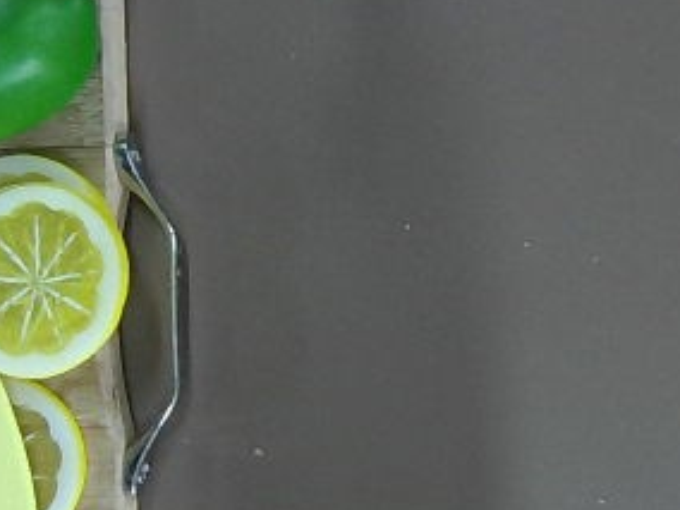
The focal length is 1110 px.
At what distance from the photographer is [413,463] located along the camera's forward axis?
36.0cm

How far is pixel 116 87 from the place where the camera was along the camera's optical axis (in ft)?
1.225

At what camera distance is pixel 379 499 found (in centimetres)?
36.2

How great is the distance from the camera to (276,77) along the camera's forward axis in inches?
14.59

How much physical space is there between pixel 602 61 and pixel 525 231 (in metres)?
0.060

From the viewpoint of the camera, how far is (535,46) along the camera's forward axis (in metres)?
0.351

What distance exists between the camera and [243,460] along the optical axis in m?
0.372

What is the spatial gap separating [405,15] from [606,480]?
0.537 ft

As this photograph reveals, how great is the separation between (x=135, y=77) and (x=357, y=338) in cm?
11.5

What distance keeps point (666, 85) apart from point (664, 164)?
0.083 ft

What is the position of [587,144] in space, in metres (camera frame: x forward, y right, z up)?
(0.347, 0.079, 0.035)

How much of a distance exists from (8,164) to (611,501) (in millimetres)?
218

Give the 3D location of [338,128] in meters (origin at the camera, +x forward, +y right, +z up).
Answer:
(0.366, 0.000, 0.042)

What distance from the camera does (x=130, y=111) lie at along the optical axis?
38.2 centimetres

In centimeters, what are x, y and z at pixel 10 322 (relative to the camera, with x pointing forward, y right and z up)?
(35.5, -9.9, -2.0)

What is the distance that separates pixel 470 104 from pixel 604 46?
0.047 meters

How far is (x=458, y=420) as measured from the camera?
35.7cm

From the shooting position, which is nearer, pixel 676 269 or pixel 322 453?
pixel 676 269

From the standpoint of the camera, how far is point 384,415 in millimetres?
362

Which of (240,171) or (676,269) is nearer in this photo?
(676,269)
